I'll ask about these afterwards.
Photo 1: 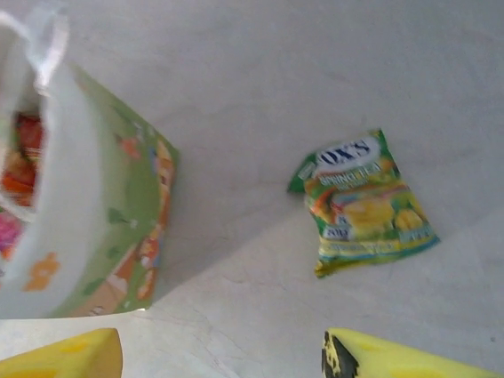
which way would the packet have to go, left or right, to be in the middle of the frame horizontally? left
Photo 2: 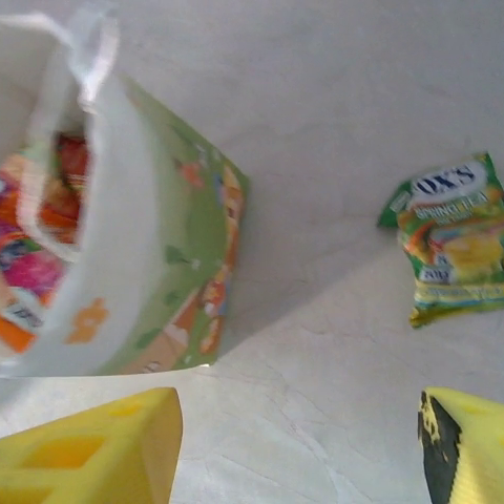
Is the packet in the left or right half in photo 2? right
